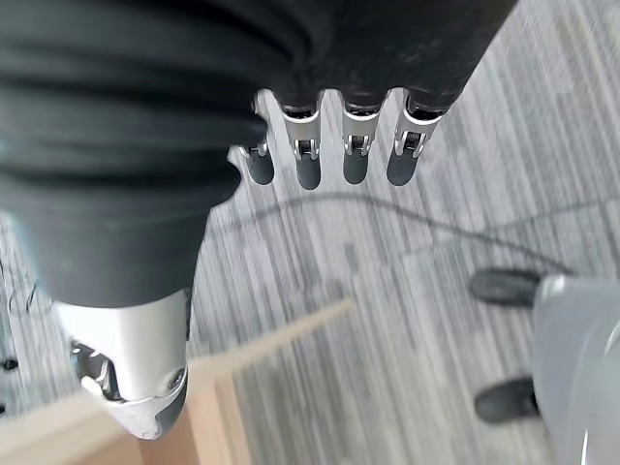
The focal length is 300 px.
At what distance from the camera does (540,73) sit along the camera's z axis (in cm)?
50.9

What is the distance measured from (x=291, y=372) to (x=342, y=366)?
0.135m

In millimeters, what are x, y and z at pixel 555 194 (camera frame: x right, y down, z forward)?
(431, -90, 504)

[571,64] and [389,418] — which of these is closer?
[571,64]

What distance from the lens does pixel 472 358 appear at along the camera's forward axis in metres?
0.567

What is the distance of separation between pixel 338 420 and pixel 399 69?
76.1 centimetres

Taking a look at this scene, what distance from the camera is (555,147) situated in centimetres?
50.2

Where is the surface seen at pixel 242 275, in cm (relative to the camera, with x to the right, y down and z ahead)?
(-13.6, 7.1, 79.1)

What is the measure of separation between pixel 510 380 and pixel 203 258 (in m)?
0.737

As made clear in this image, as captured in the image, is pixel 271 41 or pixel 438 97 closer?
pixel 271 41

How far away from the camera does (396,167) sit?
6.68 inches

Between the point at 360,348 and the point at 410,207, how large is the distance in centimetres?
31.4

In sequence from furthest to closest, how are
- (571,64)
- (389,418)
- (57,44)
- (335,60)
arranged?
(389,418), (571,64), (335,60), (57,44)

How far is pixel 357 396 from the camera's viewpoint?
67.1 centimetres

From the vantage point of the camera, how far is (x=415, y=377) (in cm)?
61.5

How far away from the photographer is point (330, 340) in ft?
2.273

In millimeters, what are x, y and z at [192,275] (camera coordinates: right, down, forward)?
(-24, 6, 71)

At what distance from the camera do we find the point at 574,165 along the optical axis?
492mm

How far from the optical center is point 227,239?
81.2 centimetres

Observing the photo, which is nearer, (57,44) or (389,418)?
(57,44)

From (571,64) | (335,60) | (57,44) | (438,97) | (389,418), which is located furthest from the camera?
(389,418)

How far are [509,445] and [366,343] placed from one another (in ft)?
0.975

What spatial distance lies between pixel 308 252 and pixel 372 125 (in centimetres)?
56.9
